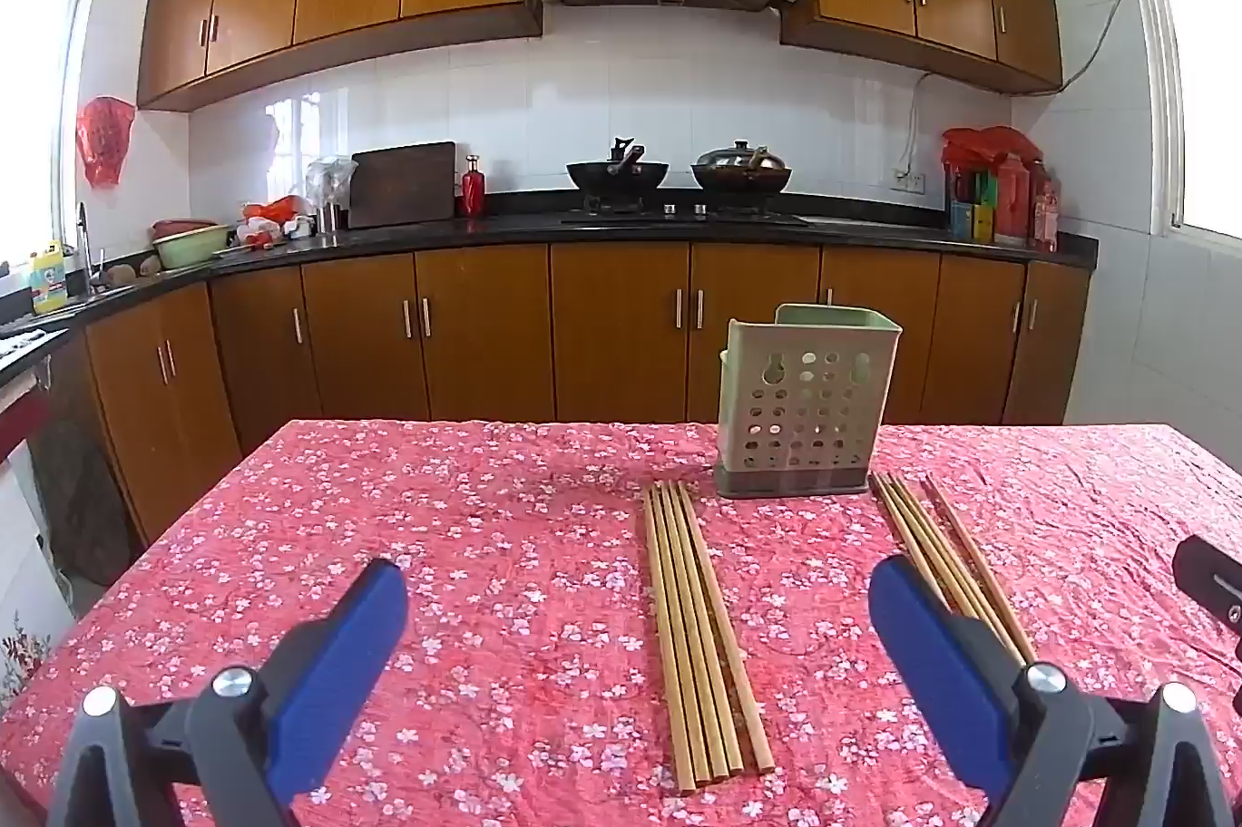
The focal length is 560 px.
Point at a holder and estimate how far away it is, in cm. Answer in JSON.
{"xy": [803, 406], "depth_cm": 41.4}
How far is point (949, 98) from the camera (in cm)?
183.4
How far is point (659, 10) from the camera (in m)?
1.684
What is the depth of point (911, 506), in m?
0.414
